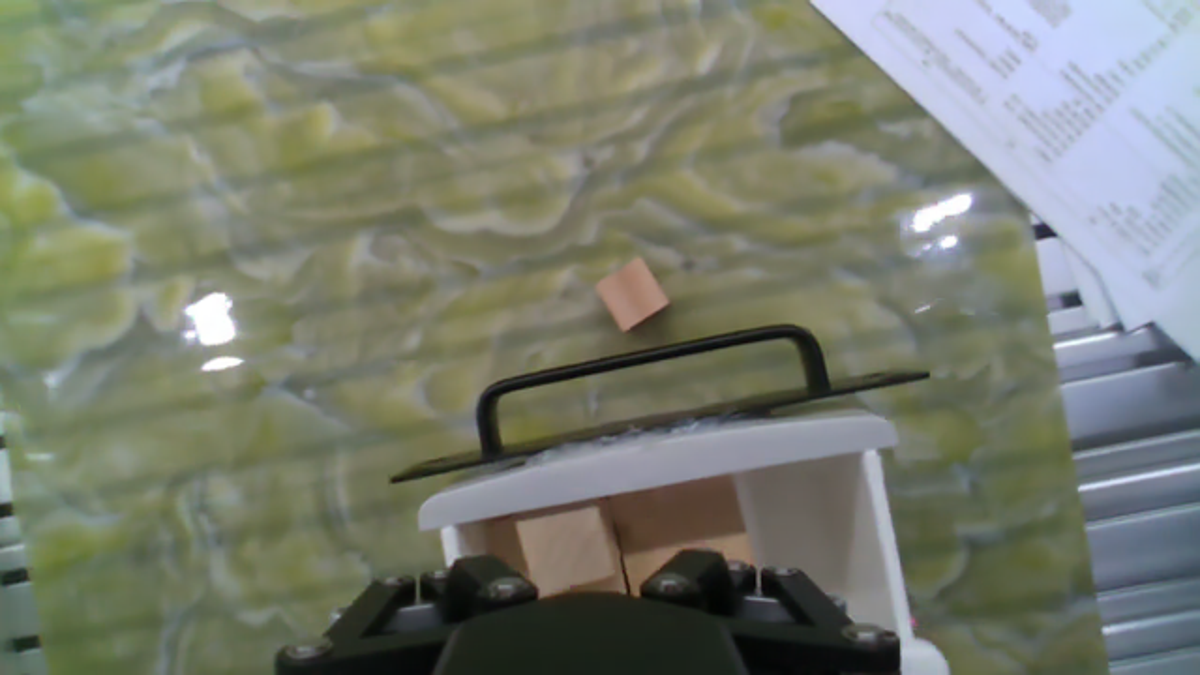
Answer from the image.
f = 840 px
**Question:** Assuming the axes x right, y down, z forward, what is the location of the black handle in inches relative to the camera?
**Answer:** 2.7, 0.0, 12.5

